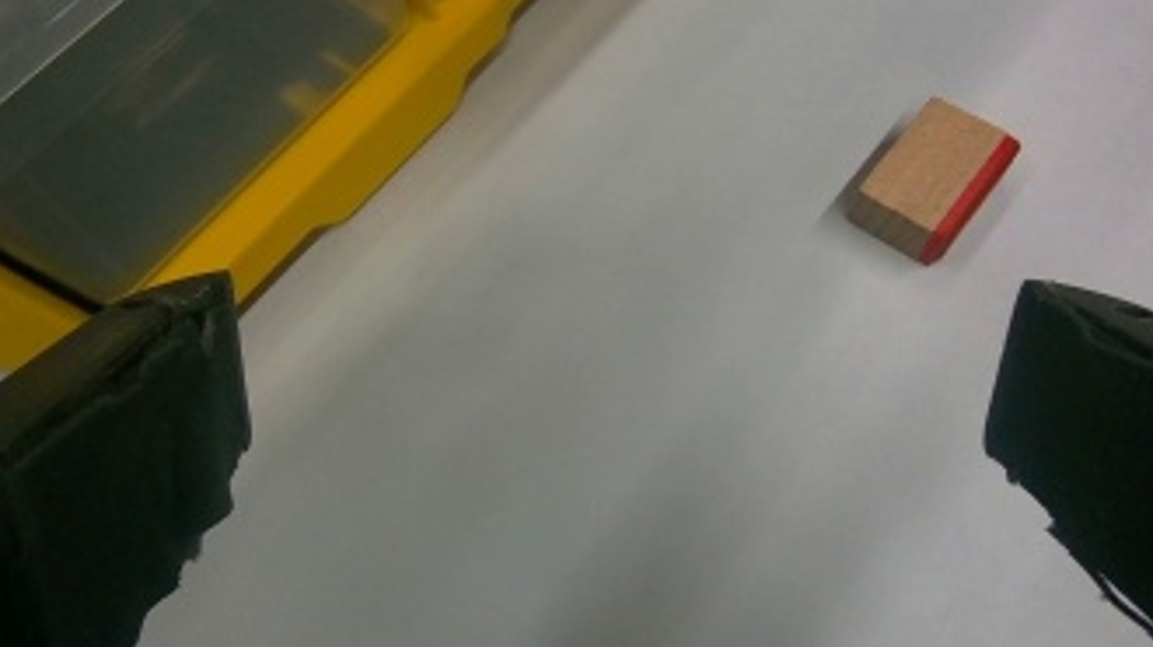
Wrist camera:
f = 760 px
Prompt: The small wooden block at pixel (927,183) — depth? Answer in a sentence.
Response: Its depth is about 0.183 m.

Prompt: teleop here, will the small wooden block at pixel (927,183) fit between the pads at 0.05 m open?
Response: yep

Prompt: Next: overall length of the small wooden block at pixel (927,183). Tell me briefly.
Response: Looks like 0.038 m.

